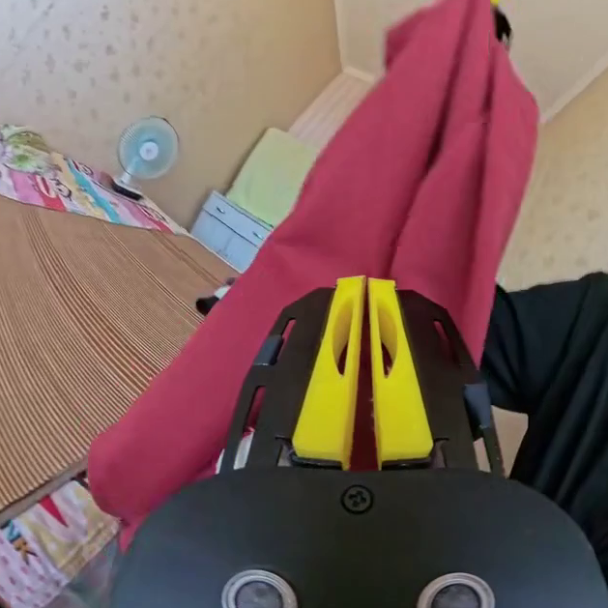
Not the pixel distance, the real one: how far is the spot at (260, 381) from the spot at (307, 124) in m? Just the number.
3.52
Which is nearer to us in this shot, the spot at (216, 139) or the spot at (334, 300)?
spot at (334, 300)
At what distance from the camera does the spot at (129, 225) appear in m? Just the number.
1.10
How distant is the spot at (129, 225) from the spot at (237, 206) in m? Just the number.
1.58
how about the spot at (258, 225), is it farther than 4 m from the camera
nope
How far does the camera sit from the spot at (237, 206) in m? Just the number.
2.56
